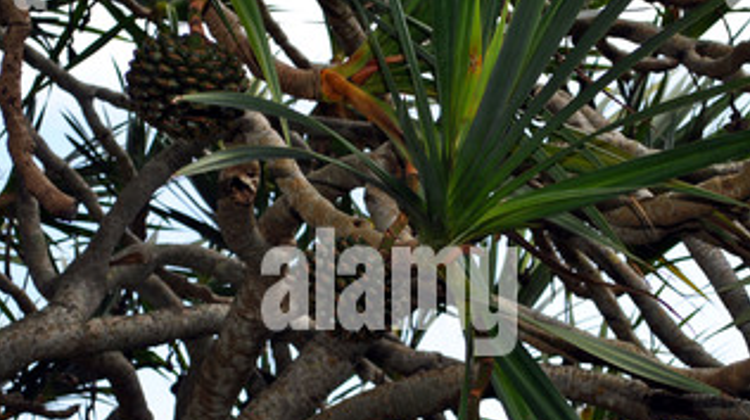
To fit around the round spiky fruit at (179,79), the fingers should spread 0.17 m.
